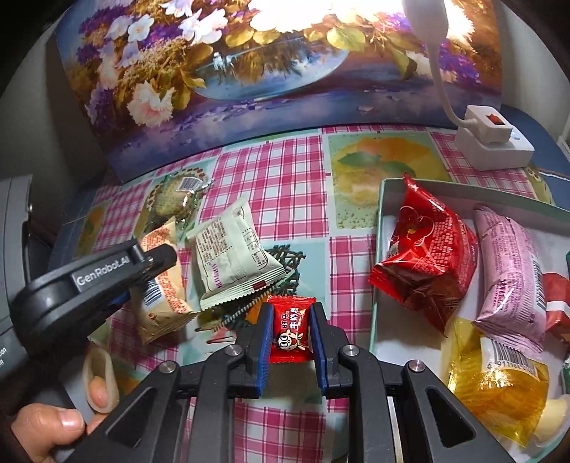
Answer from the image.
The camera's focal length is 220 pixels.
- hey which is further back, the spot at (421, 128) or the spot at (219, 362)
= spot at (421, 128)
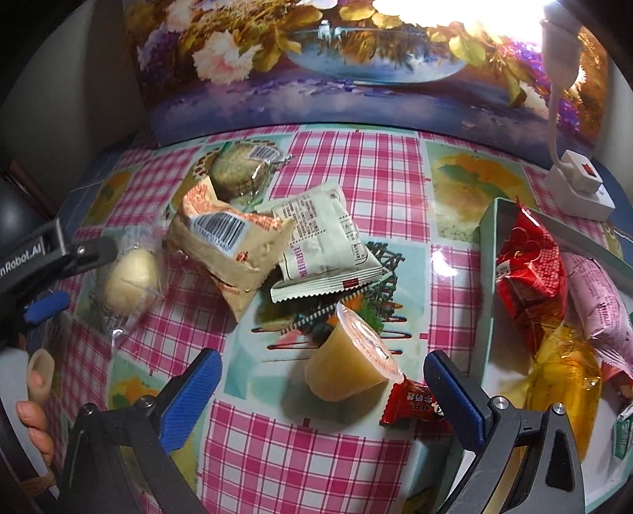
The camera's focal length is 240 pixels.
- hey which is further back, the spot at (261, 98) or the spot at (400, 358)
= spot at (261, 98)
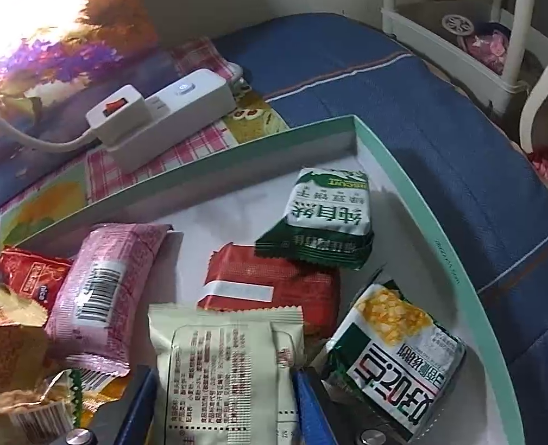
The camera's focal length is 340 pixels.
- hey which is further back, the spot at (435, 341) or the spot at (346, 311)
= spot at (346, 311)
